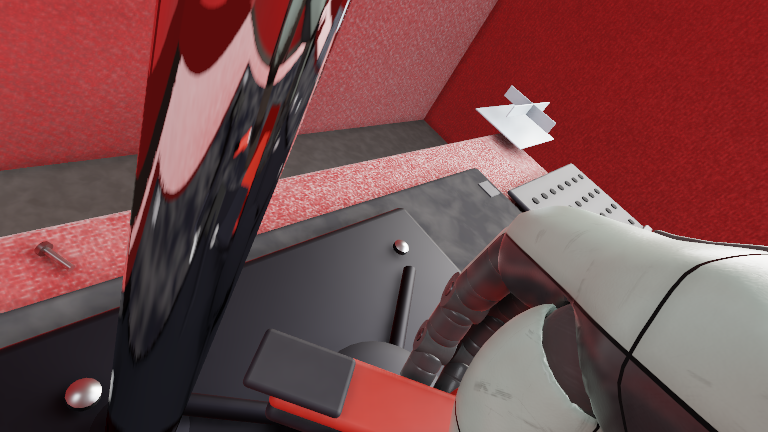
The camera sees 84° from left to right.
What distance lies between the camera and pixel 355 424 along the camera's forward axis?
0.492 ft

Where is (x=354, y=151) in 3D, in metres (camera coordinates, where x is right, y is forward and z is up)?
(-0.139, 2.010, 0.305)

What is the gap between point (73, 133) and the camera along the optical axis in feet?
3.98

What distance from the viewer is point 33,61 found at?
101.5 centimetres

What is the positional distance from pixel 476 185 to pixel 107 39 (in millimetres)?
1007

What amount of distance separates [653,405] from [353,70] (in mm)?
1878

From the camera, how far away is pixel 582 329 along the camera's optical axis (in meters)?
0.07

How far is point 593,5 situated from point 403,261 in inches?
74.61

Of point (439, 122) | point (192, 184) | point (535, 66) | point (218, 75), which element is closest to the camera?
point (218, 75)

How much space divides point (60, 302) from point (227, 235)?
296 mm

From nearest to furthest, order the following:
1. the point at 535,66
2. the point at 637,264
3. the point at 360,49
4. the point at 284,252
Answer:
the point at 637,264 < the point at 284,252 < the point at 360,49 < the point at 535,66

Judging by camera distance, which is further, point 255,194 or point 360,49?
point 360,49

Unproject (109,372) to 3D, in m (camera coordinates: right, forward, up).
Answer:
(-0.194, 0.301, -0.111)

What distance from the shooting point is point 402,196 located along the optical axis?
64.9cm

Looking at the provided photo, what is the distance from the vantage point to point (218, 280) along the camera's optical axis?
0.15m

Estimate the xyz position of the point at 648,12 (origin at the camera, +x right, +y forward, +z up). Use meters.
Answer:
(1.087, 1.749, 0.836)

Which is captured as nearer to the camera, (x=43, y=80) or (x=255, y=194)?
(x=255, y=194)

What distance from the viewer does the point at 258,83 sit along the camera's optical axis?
9.8 cm

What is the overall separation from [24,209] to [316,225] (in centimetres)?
104.5

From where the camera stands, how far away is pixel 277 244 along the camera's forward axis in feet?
1.56

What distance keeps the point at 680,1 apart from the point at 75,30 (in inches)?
80.93

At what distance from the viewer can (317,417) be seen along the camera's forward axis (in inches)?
5.85

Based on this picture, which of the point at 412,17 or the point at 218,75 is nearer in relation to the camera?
the point at 218,75
